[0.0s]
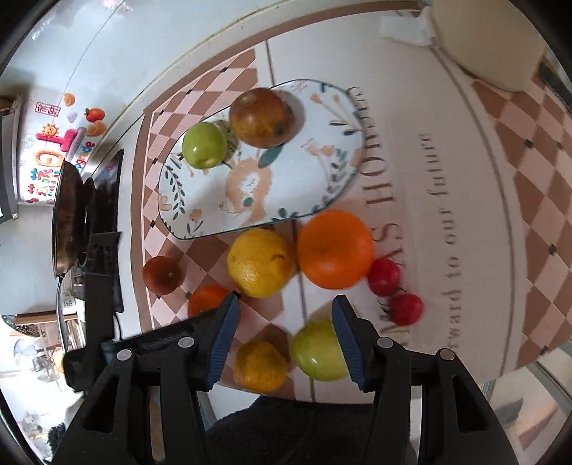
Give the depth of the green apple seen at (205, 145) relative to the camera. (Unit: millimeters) 211mm
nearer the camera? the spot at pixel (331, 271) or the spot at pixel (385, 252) the spot at pixel (331, 271)
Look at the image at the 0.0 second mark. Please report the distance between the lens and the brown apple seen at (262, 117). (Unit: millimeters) 174mm
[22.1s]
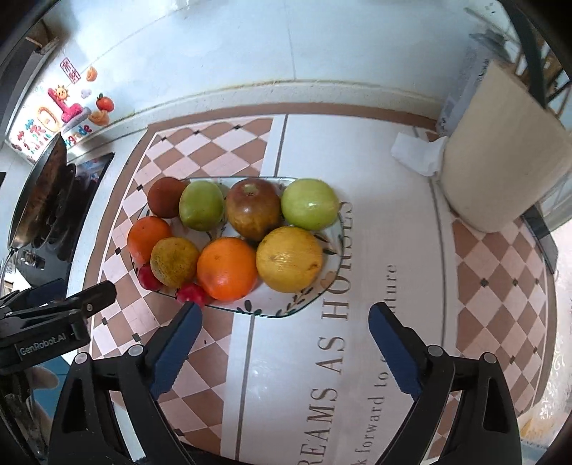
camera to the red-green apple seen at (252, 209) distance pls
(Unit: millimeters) 207mm
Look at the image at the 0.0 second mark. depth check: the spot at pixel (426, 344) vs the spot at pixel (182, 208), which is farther the spot at pixel (182, 208)
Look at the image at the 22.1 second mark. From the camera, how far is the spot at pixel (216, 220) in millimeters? 243mm
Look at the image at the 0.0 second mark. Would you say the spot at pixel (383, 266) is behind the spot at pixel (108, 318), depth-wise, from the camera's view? yep
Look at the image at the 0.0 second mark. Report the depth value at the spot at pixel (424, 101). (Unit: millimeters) 163mm
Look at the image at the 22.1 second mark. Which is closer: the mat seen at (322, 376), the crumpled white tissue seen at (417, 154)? the mat
